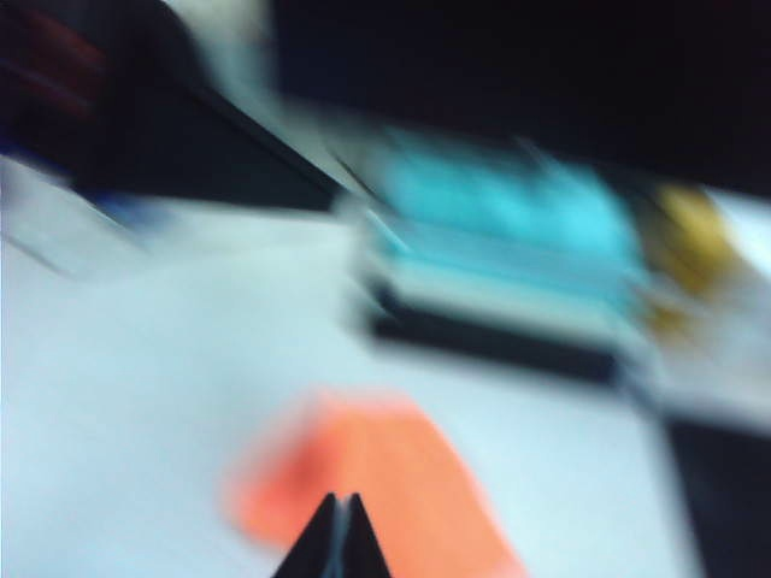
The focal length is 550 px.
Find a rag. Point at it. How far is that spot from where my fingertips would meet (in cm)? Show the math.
Where the fingertips would meet: pixel (341, 500), depth ≈ 9.6 cm
Rag: pixel (386, 470), depth ≈ 46.8 cm
Forward = object depth - fingertip depth = 46.8 - 9.6 = 37.2 cm
Right of the fingertips ≈ 0.4 cm
Down from the fingertips ≈ 11.9 cm
Distance = √(forward² + right² + down²) = √(37.2² + 0.4² + 11.9²) = 39.1 cm
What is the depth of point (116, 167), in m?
0.16
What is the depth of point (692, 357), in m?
0.63
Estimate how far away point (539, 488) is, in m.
0.51
